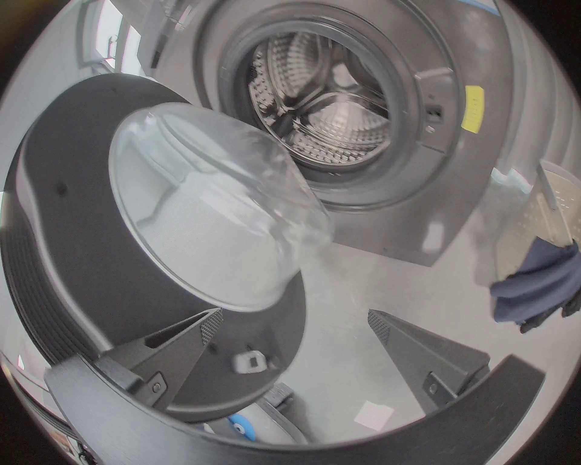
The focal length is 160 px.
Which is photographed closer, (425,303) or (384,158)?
(384,158)

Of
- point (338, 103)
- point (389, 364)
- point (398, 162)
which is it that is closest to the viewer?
point (398, 162)

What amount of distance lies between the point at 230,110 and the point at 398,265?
0.628 metres

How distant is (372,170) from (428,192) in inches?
3.96

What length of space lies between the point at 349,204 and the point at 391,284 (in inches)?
12.32

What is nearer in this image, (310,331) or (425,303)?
(425,303)

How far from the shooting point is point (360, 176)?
10.58 inches

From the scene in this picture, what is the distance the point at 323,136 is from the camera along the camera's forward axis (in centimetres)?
50.3

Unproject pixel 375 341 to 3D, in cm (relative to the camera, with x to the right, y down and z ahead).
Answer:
(25.4, 32.6, 38.0)

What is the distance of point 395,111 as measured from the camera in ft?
0.462

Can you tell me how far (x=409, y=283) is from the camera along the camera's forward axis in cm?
41.6

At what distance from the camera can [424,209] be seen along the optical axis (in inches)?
9.25

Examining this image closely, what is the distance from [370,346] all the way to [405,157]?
0.495 meters

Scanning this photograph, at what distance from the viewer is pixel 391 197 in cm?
26.5

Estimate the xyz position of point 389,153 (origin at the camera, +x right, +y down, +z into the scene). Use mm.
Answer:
(145, -117, 195)

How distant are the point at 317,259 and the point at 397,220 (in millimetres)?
361

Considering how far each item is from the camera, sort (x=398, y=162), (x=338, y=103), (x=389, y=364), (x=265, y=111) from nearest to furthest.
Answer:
(x=398, y=162), (x=389, y=364), (x=338, y=103), (x=265, y=111)

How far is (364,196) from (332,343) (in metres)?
0.452

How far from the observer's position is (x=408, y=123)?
143 millimetres

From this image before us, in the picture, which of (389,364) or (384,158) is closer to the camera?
(384,158)

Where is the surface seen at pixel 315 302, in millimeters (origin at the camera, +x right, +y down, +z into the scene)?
(87, 249, 534)

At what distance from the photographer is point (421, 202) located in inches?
8.93

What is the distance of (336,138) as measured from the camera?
0.482m
